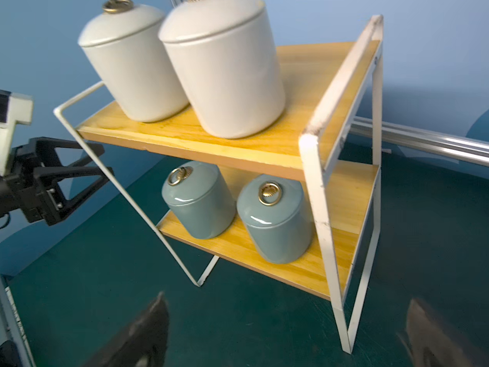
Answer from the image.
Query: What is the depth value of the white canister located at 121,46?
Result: I'd estimate 20.9 centimetres.
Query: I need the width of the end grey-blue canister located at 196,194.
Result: 7.3 centimetres, roughly.
